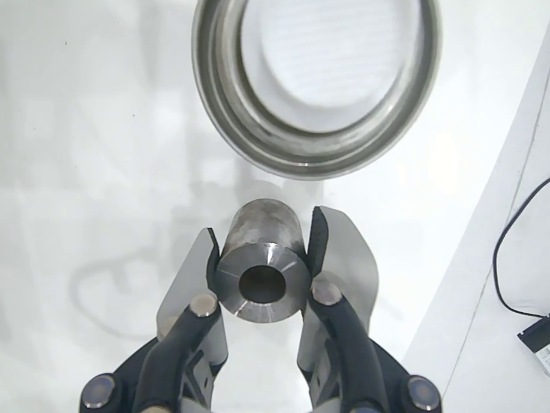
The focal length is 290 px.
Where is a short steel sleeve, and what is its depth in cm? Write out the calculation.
Position in the image: (261, 274)
Edge pixels: (222, 250), (309, 272)
Span in pixels = √((309 - 222)² + (272 - 250)²) = 90 px
Actual span ≈ 3.0 cm
Distance from the camera = focal length · actual span / span in pixels = 290 · 3.0 / 90 = 9.7 cm
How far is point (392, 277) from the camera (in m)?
0.17
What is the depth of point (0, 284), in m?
0.19
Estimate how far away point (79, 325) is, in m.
0.20
